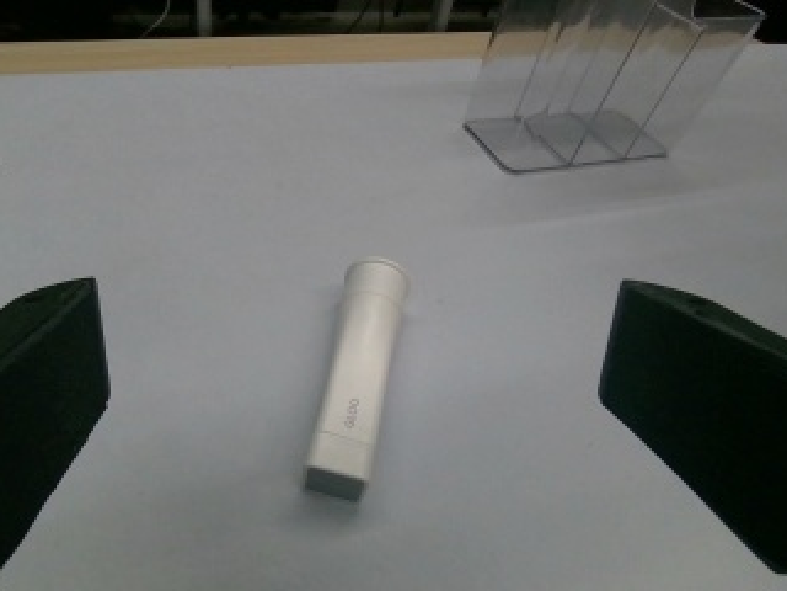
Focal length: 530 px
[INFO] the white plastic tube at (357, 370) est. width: 1.9 centimeters.
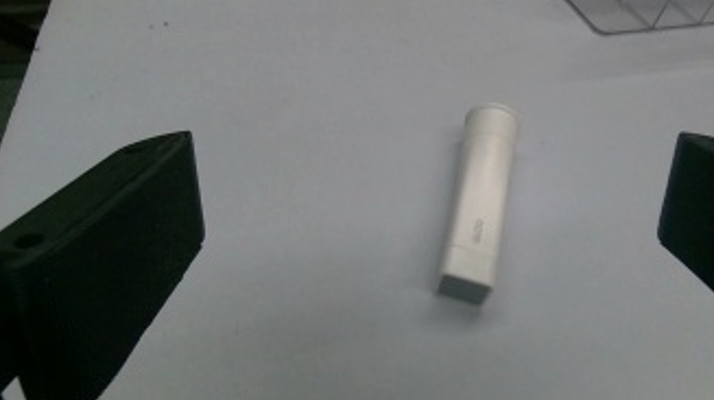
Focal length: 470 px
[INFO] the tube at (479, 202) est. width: 2.0 centimeters.
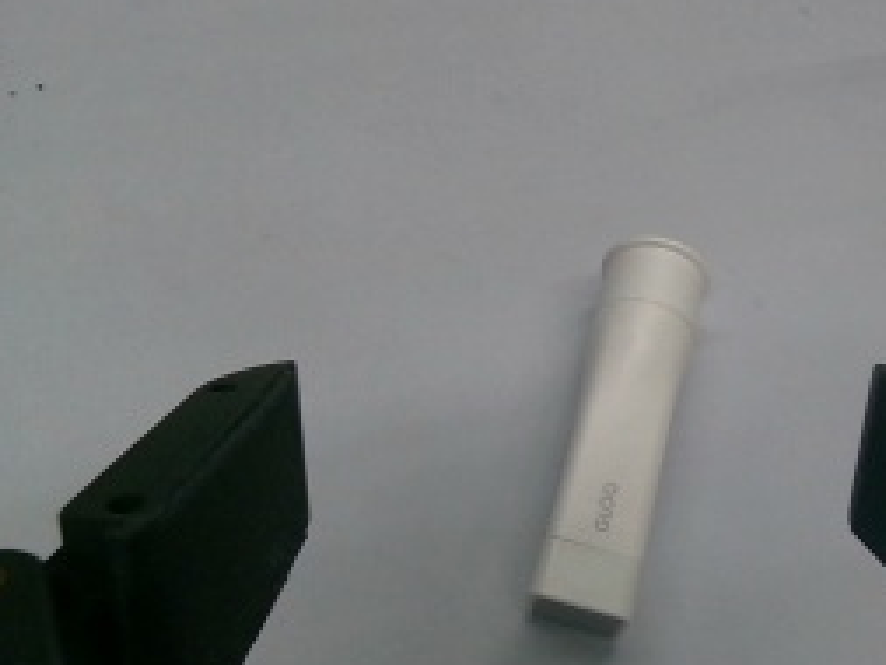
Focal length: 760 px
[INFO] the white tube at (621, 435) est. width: 2.0 centimeters.
